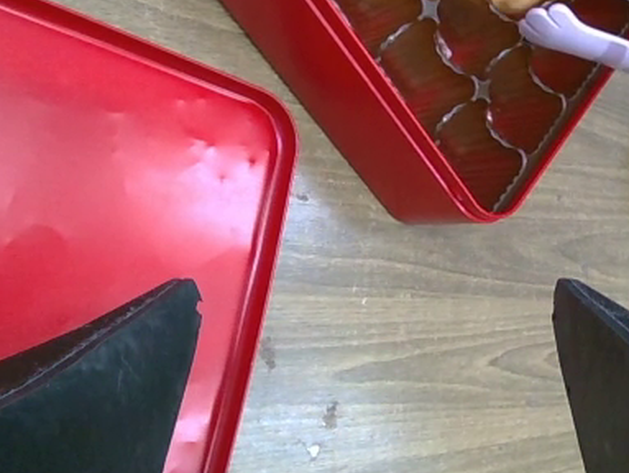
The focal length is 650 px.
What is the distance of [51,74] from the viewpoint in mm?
243

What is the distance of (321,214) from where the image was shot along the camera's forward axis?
296 mm

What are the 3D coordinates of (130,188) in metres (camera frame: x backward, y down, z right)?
(-0.256, -0.019, -0.069)

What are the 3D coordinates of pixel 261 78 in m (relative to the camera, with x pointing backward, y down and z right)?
(-0.284, -0.069, -0.022)

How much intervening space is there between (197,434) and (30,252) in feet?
0.309

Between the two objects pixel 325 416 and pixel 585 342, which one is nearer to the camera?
pixel 585 342

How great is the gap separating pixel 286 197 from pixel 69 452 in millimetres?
185

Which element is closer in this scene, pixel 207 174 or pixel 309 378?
pixel 207 174

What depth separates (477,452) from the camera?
340mm

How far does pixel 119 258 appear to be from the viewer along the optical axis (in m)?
0.254

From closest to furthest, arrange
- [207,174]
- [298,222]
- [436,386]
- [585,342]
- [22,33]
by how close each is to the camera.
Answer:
1. [585,342]
2. [22,33]
3. [207,174]
4. [298,222]
5. [436,386]

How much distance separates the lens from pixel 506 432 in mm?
350

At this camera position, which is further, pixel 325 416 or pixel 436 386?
pixel 436 386

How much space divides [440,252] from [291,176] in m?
0.096

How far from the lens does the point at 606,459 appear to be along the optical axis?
0.109 meters

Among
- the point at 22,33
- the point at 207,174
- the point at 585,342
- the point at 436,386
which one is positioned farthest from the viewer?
the point at 436,386

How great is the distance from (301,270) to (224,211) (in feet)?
0.146

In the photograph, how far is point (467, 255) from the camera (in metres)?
0.338

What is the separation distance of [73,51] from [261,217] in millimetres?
96

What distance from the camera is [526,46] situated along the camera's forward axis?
295 millimetres

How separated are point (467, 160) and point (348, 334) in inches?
4.07

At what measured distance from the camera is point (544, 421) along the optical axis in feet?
1.198

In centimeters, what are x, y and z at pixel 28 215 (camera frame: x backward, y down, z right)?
(-24.0, -0.8, -10.0)
